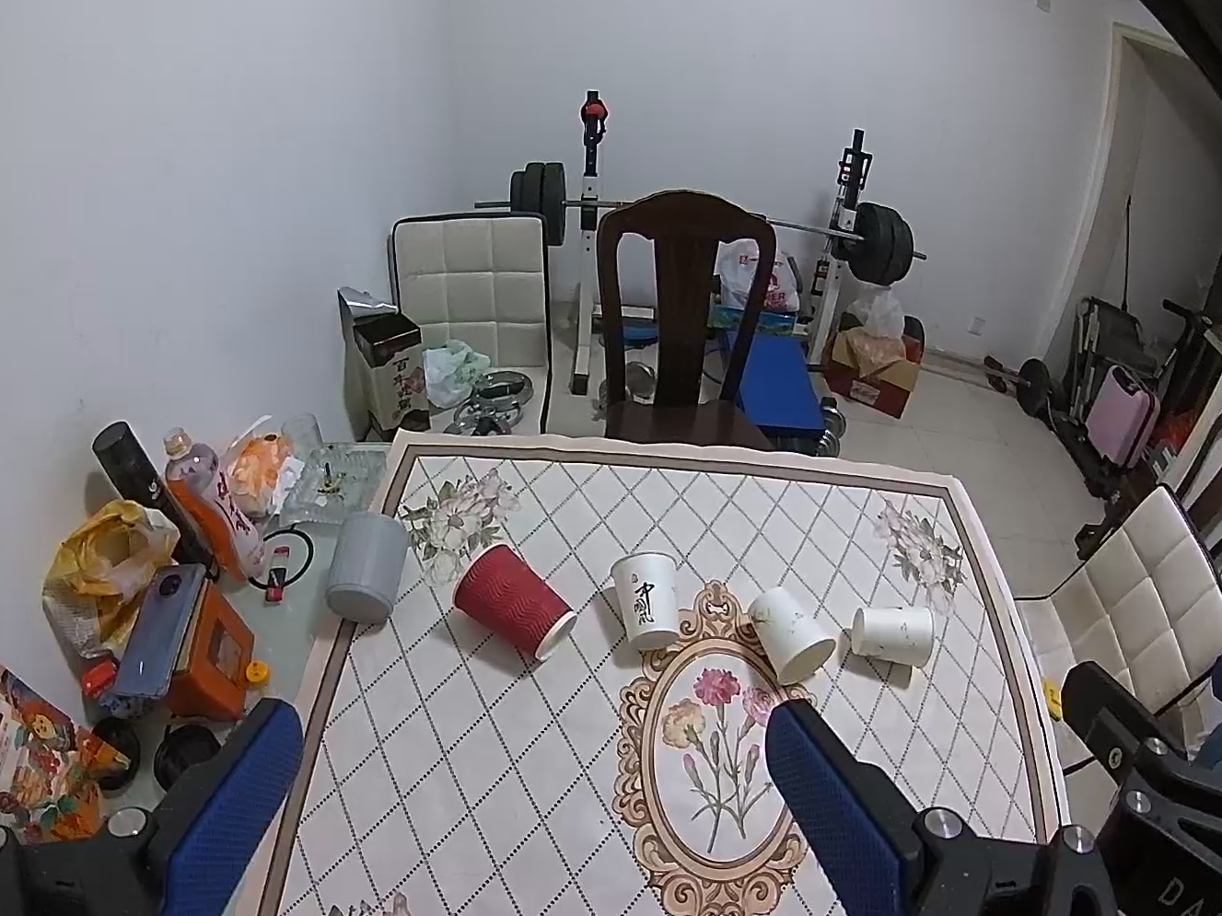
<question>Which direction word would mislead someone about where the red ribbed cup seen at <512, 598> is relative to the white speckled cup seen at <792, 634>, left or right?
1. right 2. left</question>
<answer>1. right</answer>
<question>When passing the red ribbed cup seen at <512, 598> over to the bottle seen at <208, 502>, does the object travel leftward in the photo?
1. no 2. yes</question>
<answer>2. yes</answer>
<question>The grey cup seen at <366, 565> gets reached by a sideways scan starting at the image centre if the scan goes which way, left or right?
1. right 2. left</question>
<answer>2. left</answer>
